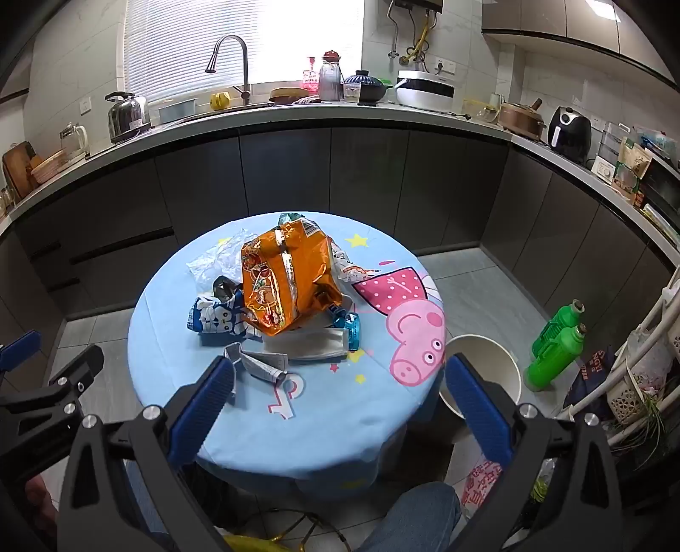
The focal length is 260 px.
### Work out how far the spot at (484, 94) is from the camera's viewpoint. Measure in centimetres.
135.2

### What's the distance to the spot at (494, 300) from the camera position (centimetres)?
122.5

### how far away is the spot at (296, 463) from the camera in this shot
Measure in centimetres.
23.6

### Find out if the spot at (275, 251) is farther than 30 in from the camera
nope

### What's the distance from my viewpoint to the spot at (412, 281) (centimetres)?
46.1

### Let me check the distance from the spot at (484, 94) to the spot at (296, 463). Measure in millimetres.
2252

